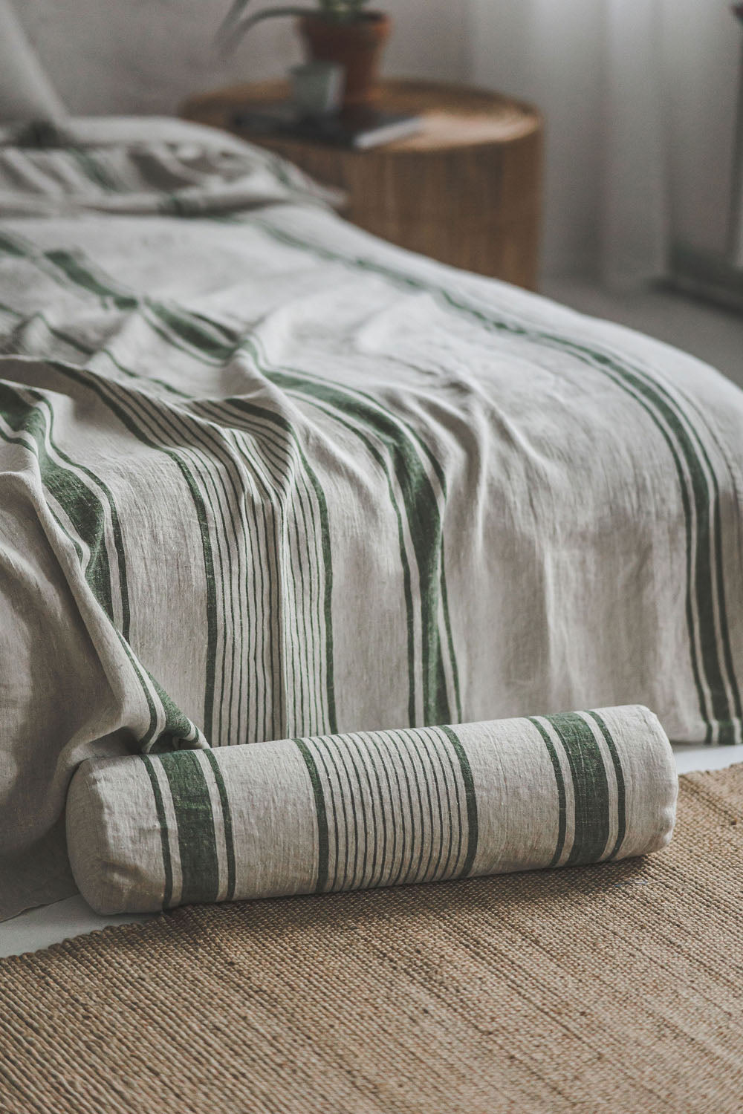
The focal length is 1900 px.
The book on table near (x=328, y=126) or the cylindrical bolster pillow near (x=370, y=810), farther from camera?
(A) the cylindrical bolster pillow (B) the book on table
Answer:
B
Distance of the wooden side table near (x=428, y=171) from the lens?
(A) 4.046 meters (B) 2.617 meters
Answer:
B
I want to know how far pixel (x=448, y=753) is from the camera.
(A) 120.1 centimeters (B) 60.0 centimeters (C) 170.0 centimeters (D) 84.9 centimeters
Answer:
C
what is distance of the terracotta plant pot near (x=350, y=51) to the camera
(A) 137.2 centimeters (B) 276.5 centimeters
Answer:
B
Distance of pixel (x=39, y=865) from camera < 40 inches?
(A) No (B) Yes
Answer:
A
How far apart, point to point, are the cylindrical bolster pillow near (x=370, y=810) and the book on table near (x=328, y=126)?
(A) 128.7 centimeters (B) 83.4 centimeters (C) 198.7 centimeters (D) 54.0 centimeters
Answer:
A
